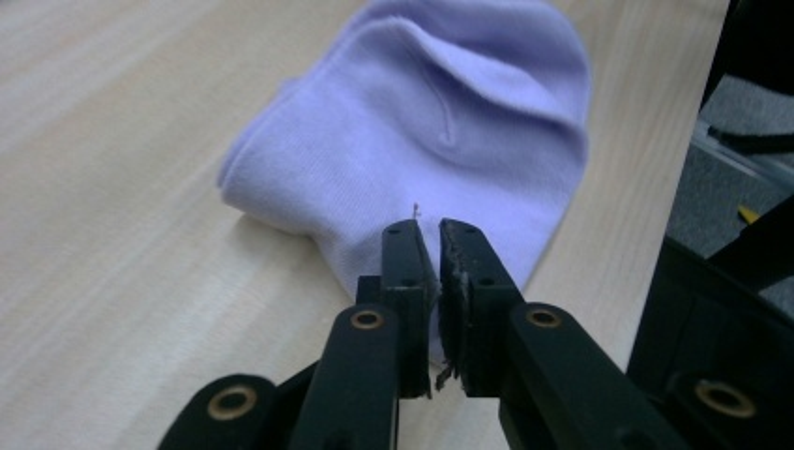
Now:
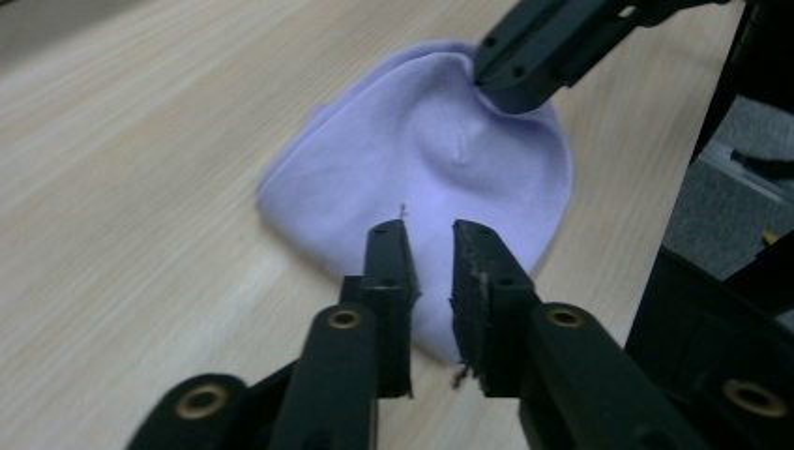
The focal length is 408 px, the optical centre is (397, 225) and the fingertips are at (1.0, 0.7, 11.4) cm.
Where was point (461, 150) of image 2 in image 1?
[448, 130]
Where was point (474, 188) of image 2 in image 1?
[469, 168]
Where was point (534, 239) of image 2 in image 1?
[537, 229]
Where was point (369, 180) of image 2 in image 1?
[355, 160]
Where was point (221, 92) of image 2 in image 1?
[171, 72]
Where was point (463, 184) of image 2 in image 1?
[455, 164]
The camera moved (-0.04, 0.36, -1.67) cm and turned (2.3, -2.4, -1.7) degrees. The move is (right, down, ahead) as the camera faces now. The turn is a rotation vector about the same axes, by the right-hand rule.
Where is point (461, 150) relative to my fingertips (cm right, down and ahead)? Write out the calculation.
Match in image 1: (448, 130)
Lens distortion: small
With the camera's turn undone = (448, 130) rotated by (-2.3, 2.4, 1.7) degrees = (468, 148)
Disparity in x = 468 - 461 = 7 px, too small to triangulate
Depth ~ 13.6 cm
Right of the camera = (x - centre x) * depth / focal length = (461 - 397) * 13.6 / 408 = 2.1 cm
Down from the camera = (y - centre y) * depth / focal length = (150 - 225) * 13.6 / 408 = -2.5 cm
Offset = (right, down, depth) - fingertips = (2.1, -2.5, 13.6) - (1.0, 0.7, 11.4) = (1.1, -3.2, 2.2) cm
Between the fingers? no
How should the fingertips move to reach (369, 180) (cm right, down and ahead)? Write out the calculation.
Match in image 1: (355, 160)
Lens distortion: small
With the camera's turn undone = (355, 160) rotated by (-2.3, 2.4, 1.7) degrees = (374, 176)
Disparity in x = 374 - 369 = 5 px, too small to triangulate
Depth ~ 12.6 cm
Right of the camera = (x - centre x) * depth / focal length = (369 - 397) * 12.6 / 408 = -0.9 cm
Down from the camera = (y - centre y) * depth / focal length = (180 - 225) * 12.6 / 408 = -1.4 cm
Offset = (right, down, depth) - fingertips = (-0.9, -1.4, 12.6) - (1.0, 0.7, 11.4) = (-1.9, -2.1, 1.2) cm
Between the fingers? no
